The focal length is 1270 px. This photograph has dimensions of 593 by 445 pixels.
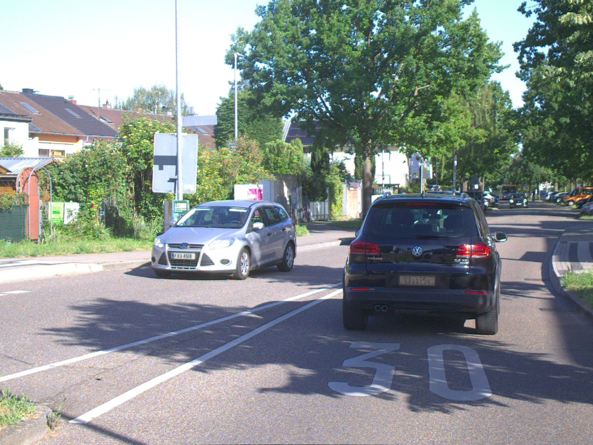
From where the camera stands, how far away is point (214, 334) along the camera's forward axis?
1418 centimetres

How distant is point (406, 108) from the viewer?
5815 centimetres

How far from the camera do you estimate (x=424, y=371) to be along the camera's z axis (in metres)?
11.5

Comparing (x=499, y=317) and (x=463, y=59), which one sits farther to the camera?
(x=463, y=59)

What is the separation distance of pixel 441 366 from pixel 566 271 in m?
15.6

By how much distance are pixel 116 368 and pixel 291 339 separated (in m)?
3.09

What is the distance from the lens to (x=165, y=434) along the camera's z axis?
321 inches

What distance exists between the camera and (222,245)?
77.2ft

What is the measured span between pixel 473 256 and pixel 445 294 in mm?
534

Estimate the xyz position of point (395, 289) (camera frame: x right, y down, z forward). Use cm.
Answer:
(111, 74, 1419)

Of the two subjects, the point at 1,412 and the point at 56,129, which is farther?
the point at 56,129

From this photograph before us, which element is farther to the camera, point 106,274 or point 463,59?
point 463,59

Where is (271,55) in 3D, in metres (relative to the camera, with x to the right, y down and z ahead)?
(-1.11, -7.30, 55.90)

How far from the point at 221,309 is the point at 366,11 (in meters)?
40.7

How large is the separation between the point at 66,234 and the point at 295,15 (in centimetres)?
2843

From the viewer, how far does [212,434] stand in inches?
326

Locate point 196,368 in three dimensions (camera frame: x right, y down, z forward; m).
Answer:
(-0.90, 1.29, 11.37)

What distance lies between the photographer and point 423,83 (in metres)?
58.0

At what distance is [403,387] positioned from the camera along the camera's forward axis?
1045 centimetres

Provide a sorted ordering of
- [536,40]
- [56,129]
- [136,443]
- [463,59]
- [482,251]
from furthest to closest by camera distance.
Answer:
[56,129], [463,59], [536,40], [482,251], [136,443]

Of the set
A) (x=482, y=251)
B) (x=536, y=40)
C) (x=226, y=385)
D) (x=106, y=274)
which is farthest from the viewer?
(x=536, y=40)

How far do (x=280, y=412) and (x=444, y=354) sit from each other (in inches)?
161

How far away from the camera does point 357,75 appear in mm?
55954
